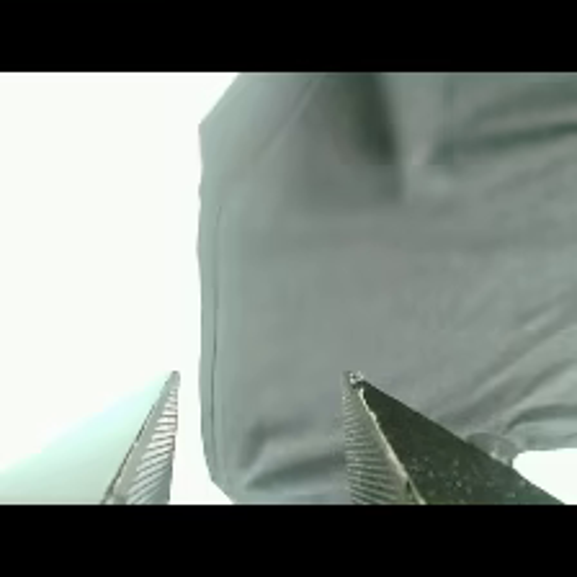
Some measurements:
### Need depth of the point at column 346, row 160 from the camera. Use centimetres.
Around 24.2cm.

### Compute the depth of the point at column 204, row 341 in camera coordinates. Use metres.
Around 0.262m.

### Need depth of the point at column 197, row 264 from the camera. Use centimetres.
Around 24.1cm.

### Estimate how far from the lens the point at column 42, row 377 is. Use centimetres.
Around 24.2cm.

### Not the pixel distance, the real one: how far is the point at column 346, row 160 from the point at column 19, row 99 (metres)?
Around 0.119m.

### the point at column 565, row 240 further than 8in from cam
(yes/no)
Yes.

